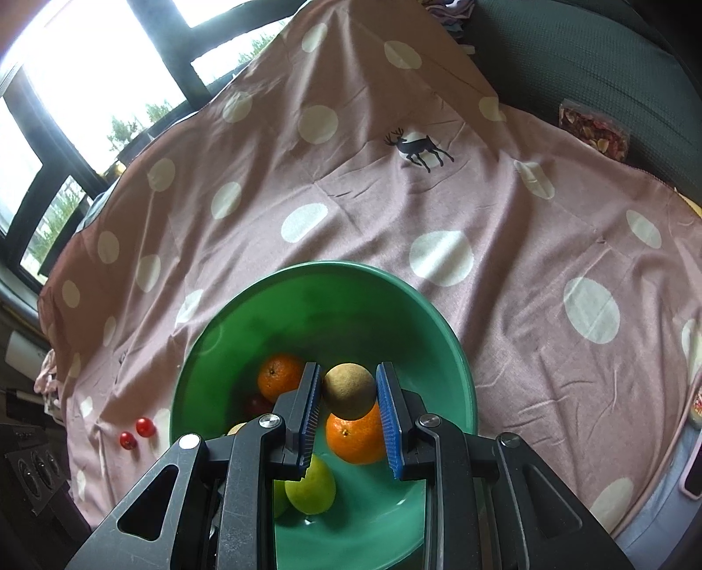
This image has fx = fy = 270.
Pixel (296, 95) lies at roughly 0.357 metres from the camera.
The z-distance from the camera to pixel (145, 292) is 0.385 metres.
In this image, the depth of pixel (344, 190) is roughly 0.344 metres.
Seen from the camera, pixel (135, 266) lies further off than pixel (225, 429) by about 0.205 metres.
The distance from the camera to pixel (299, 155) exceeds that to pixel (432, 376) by 0.221 metres.
